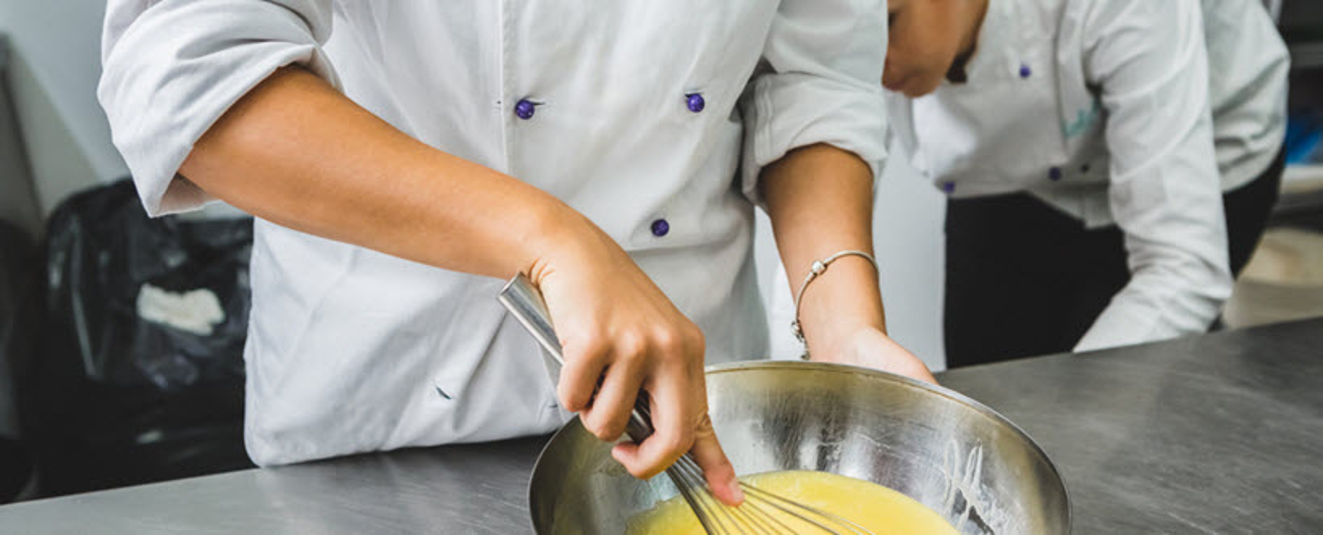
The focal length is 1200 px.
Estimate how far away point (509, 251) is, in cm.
59.8
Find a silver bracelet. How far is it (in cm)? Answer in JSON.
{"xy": [811, 277], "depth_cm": 77.4}
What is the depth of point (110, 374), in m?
1.389
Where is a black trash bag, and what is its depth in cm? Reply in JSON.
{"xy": [138, 346], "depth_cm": 139.5}
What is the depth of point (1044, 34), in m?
1.129
